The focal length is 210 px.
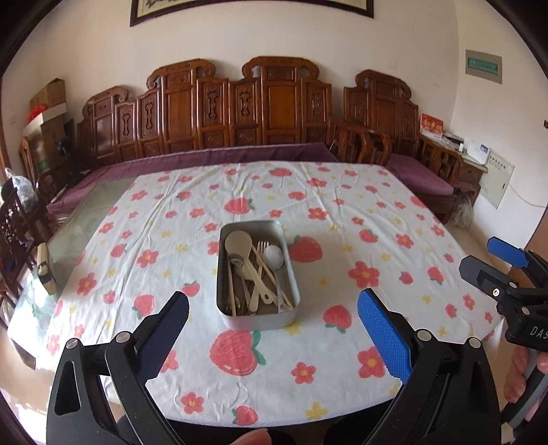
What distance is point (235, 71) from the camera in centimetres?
110.9

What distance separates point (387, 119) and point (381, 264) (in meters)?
1.43

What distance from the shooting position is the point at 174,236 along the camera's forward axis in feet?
1.53

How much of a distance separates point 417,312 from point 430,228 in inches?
12.81

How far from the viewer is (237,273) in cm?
38.6

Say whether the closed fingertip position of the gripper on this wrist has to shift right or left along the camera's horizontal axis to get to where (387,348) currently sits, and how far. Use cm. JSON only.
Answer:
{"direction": "right", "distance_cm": 5.2}

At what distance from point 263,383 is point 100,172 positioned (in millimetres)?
1688

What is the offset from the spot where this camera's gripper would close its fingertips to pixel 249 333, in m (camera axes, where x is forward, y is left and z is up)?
(0.170, 0.038, -0.121)

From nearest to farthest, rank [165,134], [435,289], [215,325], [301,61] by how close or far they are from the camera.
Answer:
[215,325] → [435,289] → [301,61] → [165,134]

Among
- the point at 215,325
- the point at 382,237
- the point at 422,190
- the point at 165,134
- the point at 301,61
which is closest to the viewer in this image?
the point at 215,325

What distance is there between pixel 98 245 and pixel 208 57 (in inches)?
54.24

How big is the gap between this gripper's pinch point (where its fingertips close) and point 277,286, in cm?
23.3

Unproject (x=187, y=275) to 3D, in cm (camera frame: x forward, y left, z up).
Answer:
(38.3, 16.8, -8.2)

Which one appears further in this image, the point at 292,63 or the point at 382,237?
the point at 292,63

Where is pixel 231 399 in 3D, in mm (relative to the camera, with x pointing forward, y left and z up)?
(217, 58, -227)

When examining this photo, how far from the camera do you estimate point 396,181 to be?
2.421ft

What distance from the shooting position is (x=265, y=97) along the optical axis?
1.19 meters

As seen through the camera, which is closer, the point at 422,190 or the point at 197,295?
the point at 197,295

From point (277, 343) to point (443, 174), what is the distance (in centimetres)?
156.9

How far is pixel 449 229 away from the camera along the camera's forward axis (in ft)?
4.16

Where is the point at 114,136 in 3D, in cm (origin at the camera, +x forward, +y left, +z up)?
(116.0, 123.9, 75.6)

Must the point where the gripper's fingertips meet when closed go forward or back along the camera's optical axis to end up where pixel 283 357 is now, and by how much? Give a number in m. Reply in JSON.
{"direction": "forward", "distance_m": 0.140}

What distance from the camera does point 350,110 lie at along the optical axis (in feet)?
4.13

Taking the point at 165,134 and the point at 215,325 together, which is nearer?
the point at 215,325

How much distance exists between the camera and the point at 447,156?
1029mm

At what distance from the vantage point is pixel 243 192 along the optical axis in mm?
616

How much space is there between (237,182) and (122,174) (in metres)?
0.97
